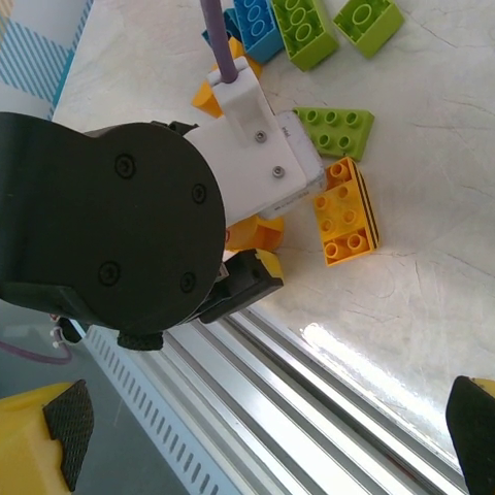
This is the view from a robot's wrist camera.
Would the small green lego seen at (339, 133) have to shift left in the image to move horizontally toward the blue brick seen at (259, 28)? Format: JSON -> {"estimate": "yes"}
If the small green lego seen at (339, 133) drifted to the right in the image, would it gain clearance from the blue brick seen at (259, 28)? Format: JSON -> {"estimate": "yes"}
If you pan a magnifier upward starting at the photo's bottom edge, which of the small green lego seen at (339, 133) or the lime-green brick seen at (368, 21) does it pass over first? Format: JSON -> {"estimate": "the small green lego"}
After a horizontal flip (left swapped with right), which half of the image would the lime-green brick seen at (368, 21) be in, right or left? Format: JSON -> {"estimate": "left"}
